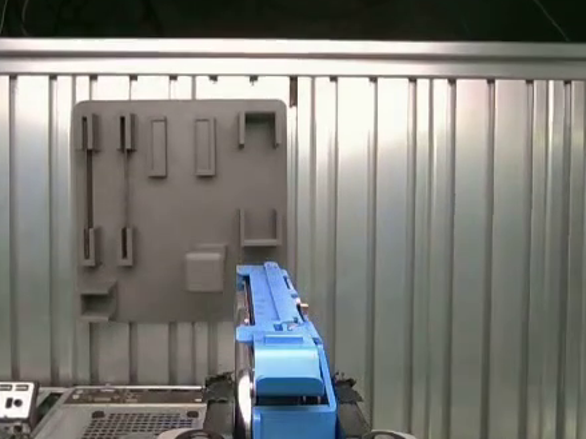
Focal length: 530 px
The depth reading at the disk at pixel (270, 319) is 0.182 metres.
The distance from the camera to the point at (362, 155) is 0.533 metres.
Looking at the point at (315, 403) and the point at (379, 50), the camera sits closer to the point at (315, 403).
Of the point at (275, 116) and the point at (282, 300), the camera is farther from the point at (275, 116).
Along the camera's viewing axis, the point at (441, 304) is 0.550 metres out.
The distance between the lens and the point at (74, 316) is 0.511 metres.
